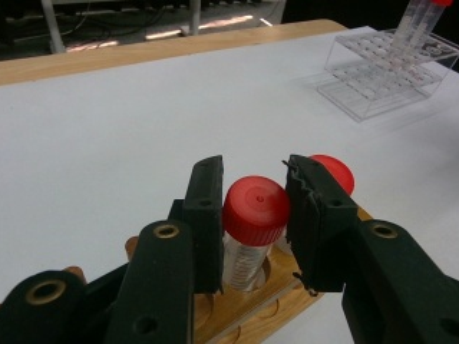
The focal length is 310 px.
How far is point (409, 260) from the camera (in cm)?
6.1
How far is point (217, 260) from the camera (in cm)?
7.9
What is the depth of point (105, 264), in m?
0.215
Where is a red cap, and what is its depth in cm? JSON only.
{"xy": [257, 202], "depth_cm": 9.2}
